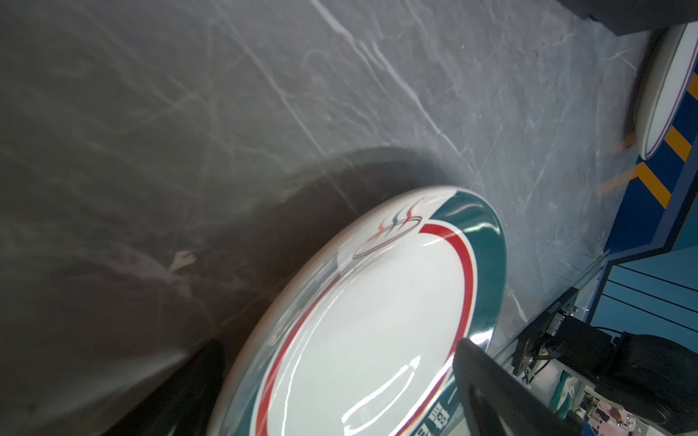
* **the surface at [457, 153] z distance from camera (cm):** 15
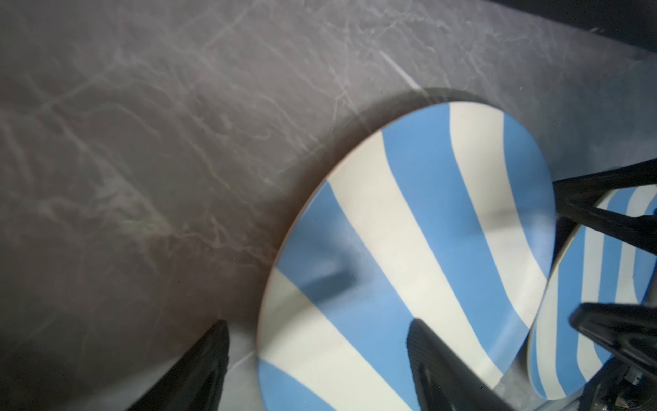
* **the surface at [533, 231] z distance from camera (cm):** 15
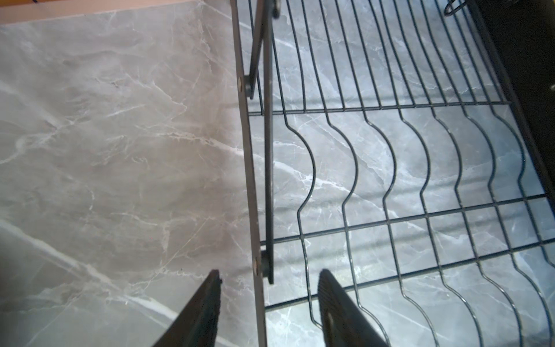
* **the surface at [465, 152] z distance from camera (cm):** 21
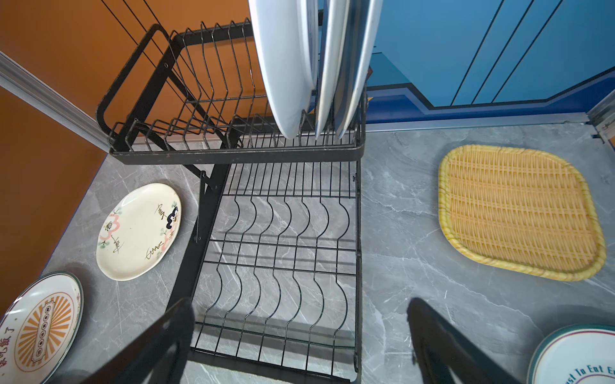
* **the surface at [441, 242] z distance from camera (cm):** 36
